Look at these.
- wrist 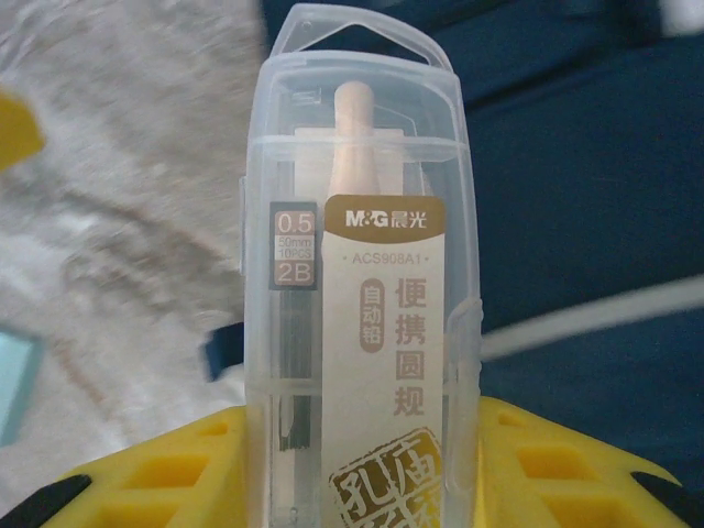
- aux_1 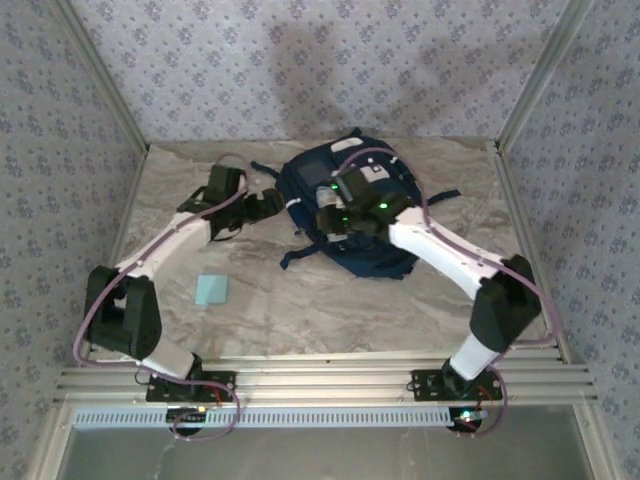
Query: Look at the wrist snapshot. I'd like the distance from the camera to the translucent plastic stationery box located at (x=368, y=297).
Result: 8 centimeters
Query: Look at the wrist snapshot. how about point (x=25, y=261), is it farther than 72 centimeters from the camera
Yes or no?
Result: No
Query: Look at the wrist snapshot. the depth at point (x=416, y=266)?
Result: 8 centimeters
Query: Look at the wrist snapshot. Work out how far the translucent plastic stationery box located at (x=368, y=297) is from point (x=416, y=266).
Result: 1 centimeter
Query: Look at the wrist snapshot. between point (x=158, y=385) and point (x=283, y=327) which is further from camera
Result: Point (x=158, y=385)
